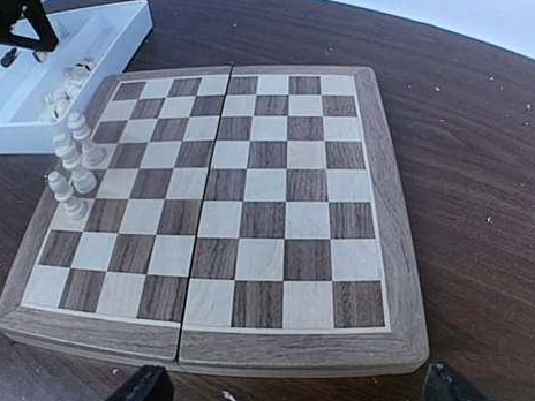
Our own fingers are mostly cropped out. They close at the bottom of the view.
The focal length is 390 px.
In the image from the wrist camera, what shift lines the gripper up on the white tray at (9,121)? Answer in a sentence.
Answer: The sideways and vertical offset from the gripper's axis to the white tray is 11.4 in left and 0.3 in up.
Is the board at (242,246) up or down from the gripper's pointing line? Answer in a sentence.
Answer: For pointing at the board at (242,246), the required vertical shift in gripper coordinates is down.
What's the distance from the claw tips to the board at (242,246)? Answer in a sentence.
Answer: The board lies roughly 6.3 in from the fingertips.
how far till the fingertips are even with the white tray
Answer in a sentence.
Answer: The fingertips would draw even with the white tray after a forward move of 10.4 in.
